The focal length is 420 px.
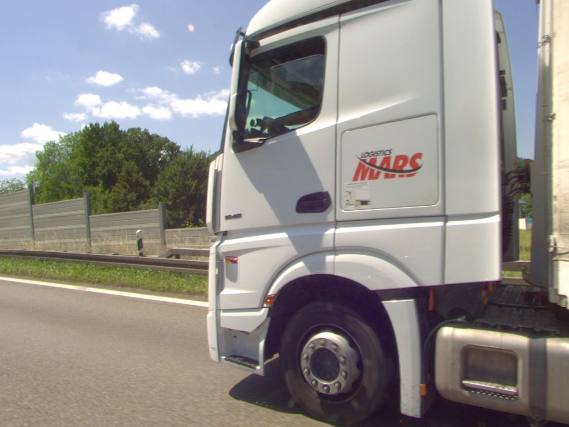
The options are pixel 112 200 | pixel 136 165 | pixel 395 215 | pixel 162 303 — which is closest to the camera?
pixel 395 215

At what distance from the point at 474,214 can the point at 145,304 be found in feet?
23.0

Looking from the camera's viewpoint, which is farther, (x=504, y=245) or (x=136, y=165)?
(x=136, y=165)

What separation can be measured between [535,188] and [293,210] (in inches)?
66.5

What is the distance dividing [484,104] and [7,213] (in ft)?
71.0

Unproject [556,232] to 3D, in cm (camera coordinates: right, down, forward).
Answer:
(229, 16, 352)

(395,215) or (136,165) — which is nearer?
(395,215)

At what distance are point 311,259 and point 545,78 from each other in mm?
1901

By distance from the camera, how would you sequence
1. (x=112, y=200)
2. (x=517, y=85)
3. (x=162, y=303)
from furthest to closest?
(x=112, y=200)
(x=162, y=303)
(x=517, y=85)

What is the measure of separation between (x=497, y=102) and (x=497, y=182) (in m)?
0.49

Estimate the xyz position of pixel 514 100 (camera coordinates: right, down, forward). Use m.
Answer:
(1.42, -0.67, 2.61)

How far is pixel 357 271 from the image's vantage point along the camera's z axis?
120 inches

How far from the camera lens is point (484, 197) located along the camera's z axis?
2.68 m

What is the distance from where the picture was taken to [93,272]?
11469 millimetres

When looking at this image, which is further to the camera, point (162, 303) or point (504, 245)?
point (162, 303)

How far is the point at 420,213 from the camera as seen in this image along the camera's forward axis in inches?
114

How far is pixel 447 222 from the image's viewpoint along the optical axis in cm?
280

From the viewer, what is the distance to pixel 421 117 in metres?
2.90

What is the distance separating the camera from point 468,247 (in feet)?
8.85

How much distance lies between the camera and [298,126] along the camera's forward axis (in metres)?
3.46

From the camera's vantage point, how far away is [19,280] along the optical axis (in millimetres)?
12194

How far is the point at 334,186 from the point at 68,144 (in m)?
80.5

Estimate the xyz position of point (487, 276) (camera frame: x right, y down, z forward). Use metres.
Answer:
(1.28, 0.38, 2.63)
